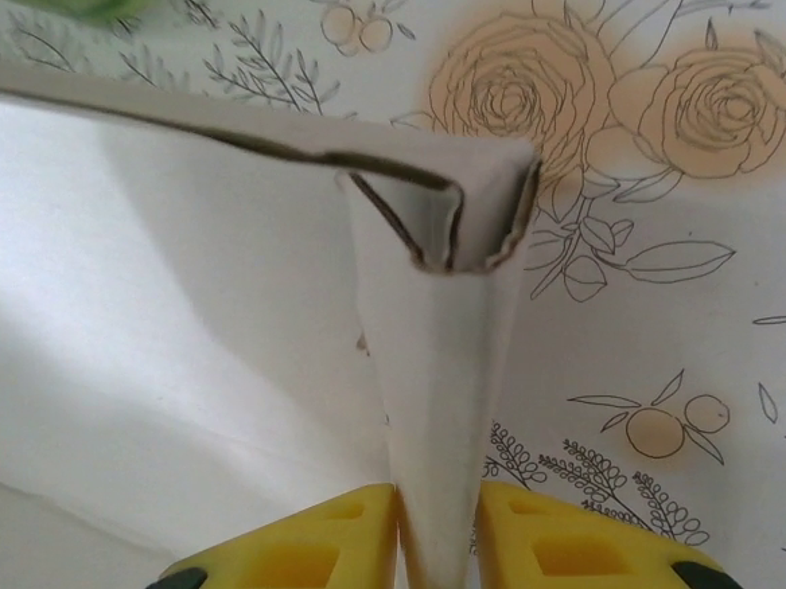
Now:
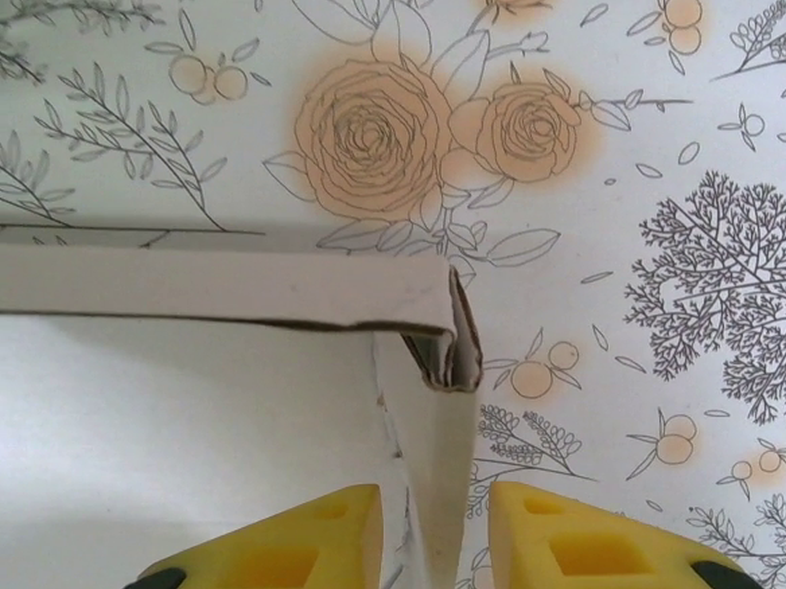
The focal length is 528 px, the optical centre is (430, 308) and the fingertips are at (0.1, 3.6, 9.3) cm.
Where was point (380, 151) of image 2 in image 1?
[518, 120]
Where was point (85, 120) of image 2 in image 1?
[242, 65]
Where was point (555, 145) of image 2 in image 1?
[751, 134]
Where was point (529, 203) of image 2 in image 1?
[698, 206]
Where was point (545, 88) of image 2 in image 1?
[753, 56]
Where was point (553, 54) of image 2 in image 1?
[775, 11]
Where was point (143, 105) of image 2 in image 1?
[292, 53]
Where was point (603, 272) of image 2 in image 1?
out of view
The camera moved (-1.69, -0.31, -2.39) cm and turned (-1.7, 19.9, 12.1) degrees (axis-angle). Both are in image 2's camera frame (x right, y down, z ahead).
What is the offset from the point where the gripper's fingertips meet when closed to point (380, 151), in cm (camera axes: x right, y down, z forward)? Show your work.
Same point in image 1: (518, 120)
Lens distortion: small
With the camera's turn undone = (518, 120) rotated by (1.7, -19.9, -12.1) degrees = (289, 104)
Disparity in x = 289 − 380 = -91 px
Pixels from centre = 289 − 430 = -141 px
Depth = (focal length × move right − pixels from centre × move ahead) ÷ disparity = (528 × (-1.69) − (-141) × (-2.39)) ÷ (-91) = (-892.32 − 336.99) ÷ (-91) = -1229.31 ÷ (-91) = 13.5 cm
Right of the camera = (x − centre x) × depth ÷ focal length = (380 − 430) × 13.5 ÷ 528 = -1.3 cm
Down from the camera = (y − centre y) × depth ÷ focal length = (151 − 308) × 13.5 ÷ 528 = -4.0 cm
From the fingertips = (right, down, depth) − fingertips = (-1.3, -4.0, 13.5) − (0.1, 3.6, 9.3) = (-1.4, -7.6, 4.2) cm
Between the fingers? no
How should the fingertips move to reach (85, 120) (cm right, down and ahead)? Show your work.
Same point in image 1: (242, 65)
Lens distortion: small
With the camera's turn undone = (242, 65) rotated by (1.7, -19.9, -12.1) degrees = (-77, 63)
Disparity in x = -77 − 85 = -162 px
Pixels from centre = -77 − 430 = -507 px
Depth = (focal length × move right − pixels from centre × move ahead) ÷ disparity = (528 × (-1.69) − (-507) × (-2.39)) ÷ (-162) = (-892.32 − 1211.73) ÷ (-162) = -2104.05 ÷ (-162) = 13.0 cm
Right of the camera = (x − centre x) × depth ÷ focal length = (85 − 430) × 13.0 ÷ 528 = -8.5 cm
Down from the camera = (y − centre y) × depth ÷ focal length = (120 − 308) × 13.0 ÷ 528 = -4.6 cm
From the fingertips = (right, down, depth) − fingertips = (-8.5, -4.6, 13.0) − (0.1, 3.6, 9.3) = (-8.6, -8.2, 3.7) cm
Between the fingers? no
